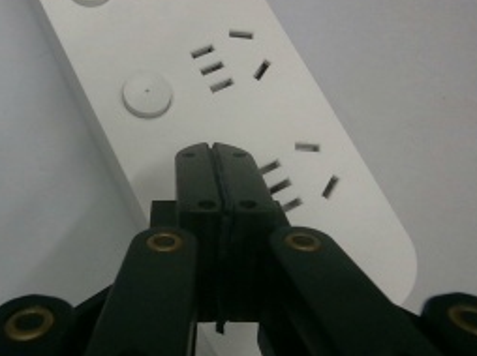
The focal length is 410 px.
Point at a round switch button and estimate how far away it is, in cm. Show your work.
Location: (147, 94)
Endpoints: (123, 94), (171, 94)
Size in pixels = 171 - 123 = 48 px
Real size ~ 1.4 cm
Depth = focal length * real size / size in pixels = 410 * 1.4 / 48 = 12.0 cm
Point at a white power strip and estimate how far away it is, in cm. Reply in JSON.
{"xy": [235, 92], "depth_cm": 12.6}
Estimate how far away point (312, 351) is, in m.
0.060
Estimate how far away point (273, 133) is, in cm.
12.4
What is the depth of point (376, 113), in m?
0.164
